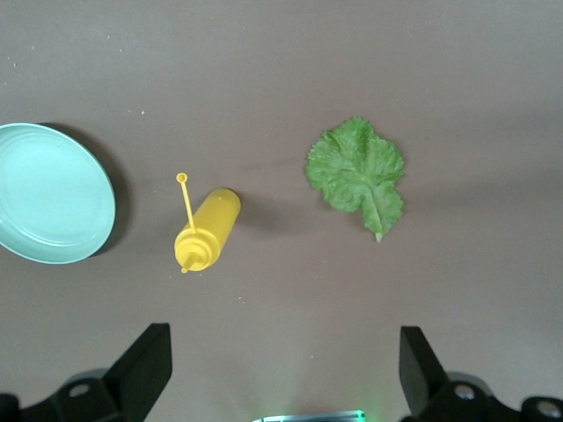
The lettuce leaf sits 35.7cm from the gripper's fingertips.
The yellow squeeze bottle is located 25.0cm from the end effector's fingertips.
